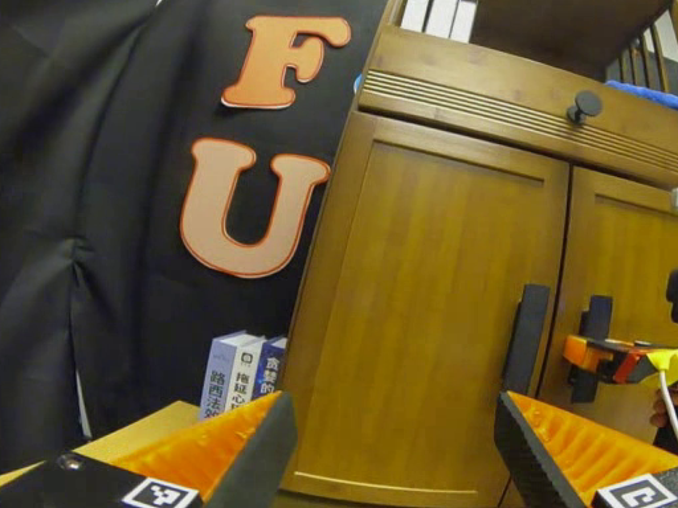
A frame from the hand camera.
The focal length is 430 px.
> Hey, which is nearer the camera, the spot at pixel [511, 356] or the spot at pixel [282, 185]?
The spot at pixel [511, 356]
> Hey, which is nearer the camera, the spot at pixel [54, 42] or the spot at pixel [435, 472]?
The spot at pixel [435, 472]
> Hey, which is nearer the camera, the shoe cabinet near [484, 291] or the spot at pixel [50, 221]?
The shoe cabinet near [484, 291]
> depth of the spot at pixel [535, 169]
Approx. 44.7 centimetres
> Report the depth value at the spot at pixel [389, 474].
Approx. 43.1 centimetres
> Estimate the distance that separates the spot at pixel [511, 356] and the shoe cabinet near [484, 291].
Approx. 8.6 centimetres
